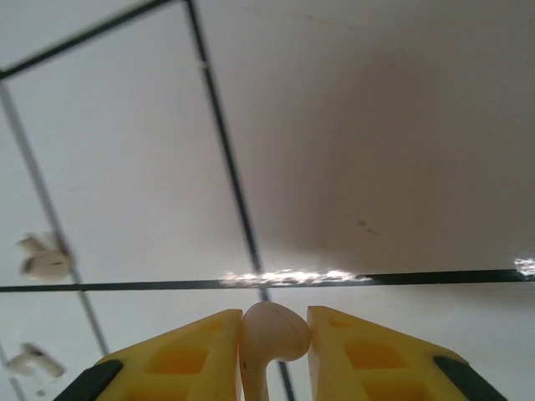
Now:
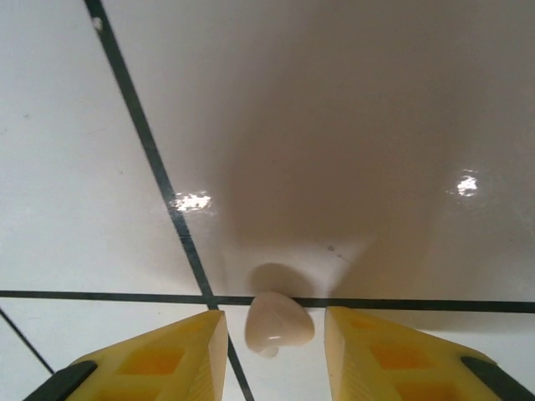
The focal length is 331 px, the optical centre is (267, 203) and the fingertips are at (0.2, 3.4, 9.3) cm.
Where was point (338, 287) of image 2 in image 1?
[368, 263]
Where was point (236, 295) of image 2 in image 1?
[284, 278]
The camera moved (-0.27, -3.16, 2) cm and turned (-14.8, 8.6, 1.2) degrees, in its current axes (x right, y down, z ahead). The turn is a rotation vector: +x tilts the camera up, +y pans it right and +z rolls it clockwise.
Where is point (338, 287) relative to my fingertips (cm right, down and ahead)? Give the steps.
In image 1: (368, 263)
Lens distortion: small
Corrected for the turn = (368, 263) rotated by (14.8, -8.6, -1.2) degrees = (315, 175)
Parallax in y = 175 − 287 = -112 px
Pixels from centre = 175 − 203 = -28 px
Depth = (focal length × move down − pixels from centre × move ahead) ÷ parallax = (331 × (-3.16) − (-28) × 2) ÷ (-112) = (-1045.96 − (-56)) ÷ (-112) = -989.96 ÷ (-112) = 8.8 cm
Right of the camera = (x − centre x) × depth ÷ focal length = (338 − 267) × 8.8 ÷ 331 = 1.9 cm
Down from the camera = (y − centre y) × depth ÷ focal length = (287 − 203) × 8.8 ÷ 331 = 2.2 cm
From the fingertips = (right, down, depth) − fingertips = (1.9, 2.2, 8.8) − (0.2, 3.4, 9.3) = (1.7, -1.2, -0.5) cm
Between the fingers? maybe
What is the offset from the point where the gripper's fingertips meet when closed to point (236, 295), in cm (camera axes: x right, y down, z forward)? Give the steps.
In image 1: (284, 278)
Lens distortion: small
Corrected for the turn = (284, 278) rotated by (14.8, -8.6, -1.2) degrees = (235, 191)
Parallax in y = 191 − 295 = -104 px
Pixels from centre = 191 − 203 = -12 px
Depth = (focal length × move down − pixels from centre × move ahead) ÷ parallax = (331 × (-3.16) − (-12) × 2) ÷ (-104) = (-1045.96 − (-24)) ÷ (-104) = -1021.96 ÷ (-104) = 9.8 cm
Right of the camera = (x − centre x) × depth ÷ focal length = (236 − 267) × 9.8 ÷ 331 = -0.9 cm
Down from the camera = (y − centre y) × depth ÷ focal length = (295 − 203) × 9.8 ÷ 331 = 2.7 cm
From the fingertips = (right, down, depth) − fingertips = (-0.9, 2.7, 9.8) − (0.2, 3.4, 9.3) = (-1.1, -0.7, 0.5) cm
Between the fingers? maybe
